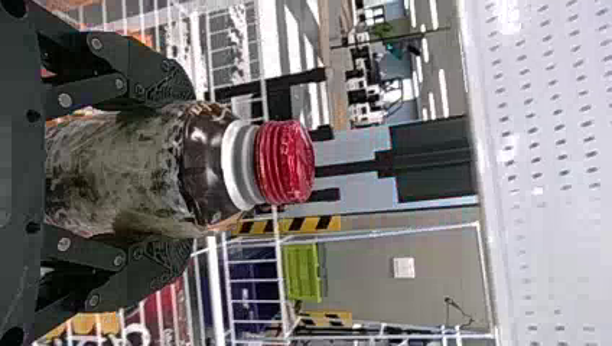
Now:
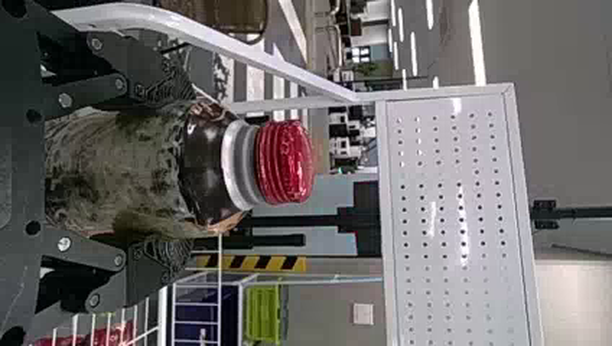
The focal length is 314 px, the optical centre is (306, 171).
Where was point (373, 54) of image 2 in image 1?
[387, 13]
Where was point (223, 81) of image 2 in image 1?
[237, 44]
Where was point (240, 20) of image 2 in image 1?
out of view
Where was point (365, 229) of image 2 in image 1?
[406, 172]
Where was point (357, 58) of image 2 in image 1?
[370, 20]
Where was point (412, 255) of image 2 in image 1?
[514, 130]
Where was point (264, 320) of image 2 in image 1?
[304, 279]
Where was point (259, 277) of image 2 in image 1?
[294, 238]
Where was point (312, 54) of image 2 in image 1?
[324, 15]
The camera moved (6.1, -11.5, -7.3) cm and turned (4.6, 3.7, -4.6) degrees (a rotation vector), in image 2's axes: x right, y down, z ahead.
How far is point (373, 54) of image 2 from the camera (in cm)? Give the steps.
Match in image 1: (387, 13)
Lens distortion: small
Without the rotation = (387, 13) rotated by (-4.6, -3.7, 4.6) degrees = (374, 51)
Shift in y = 51 - 54 = -3 px, too small to triangulate
Depth ≈ 915.6 cm
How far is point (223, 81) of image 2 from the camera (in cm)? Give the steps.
Match in image 1: (237, 44)
Lens distortion: small
Without the rotation = (237, 44) rotated by (-4.6, -3.7, 4.6) degrees = (227, 65)
Shift in y = 65 - 81 = -16 px
Pixels from centre = 65 - 171 = -106 px
Depth = (focal length × move down - pixels from centre × move ahead) / shift = (314 × (-11.5) - (-106) × (-7.3)) / (-16) = (-3611 - 773.8) / (-16) = -4384.8 / (-16) = 274.1 cm
